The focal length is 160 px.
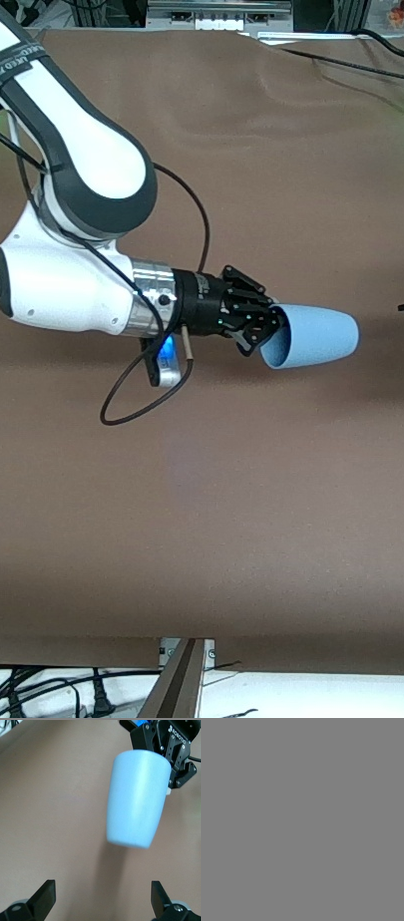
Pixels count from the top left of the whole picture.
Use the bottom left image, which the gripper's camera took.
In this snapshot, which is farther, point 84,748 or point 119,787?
point 84,748

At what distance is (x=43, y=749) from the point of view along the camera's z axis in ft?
2.018

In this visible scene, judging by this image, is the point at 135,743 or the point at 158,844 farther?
the point at 158,844

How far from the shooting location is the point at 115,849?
49.9 cm

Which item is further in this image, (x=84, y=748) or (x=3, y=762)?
(x=84, y=748)

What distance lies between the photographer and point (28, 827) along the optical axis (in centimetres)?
45.7

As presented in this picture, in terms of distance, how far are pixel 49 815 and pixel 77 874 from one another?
191mm

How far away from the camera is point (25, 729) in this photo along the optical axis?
2.092 feet

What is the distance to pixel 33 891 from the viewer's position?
1.268 ft

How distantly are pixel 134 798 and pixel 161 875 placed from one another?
41.8cm

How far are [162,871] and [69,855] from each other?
297mm

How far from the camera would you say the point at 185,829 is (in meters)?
0.635

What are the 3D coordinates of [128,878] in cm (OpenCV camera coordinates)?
(8.3, 16.8, 46.6)

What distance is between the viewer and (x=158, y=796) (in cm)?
17.3

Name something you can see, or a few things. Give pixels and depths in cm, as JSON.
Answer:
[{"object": "cup", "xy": [136, 799], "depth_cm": 17.0}]

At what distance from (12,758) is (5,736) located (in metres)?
0.104

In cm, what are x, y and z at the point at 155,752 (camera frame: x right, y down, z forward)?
(8.4, -10.4, 24.1)

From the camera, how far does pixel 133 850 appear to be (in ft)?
1.687
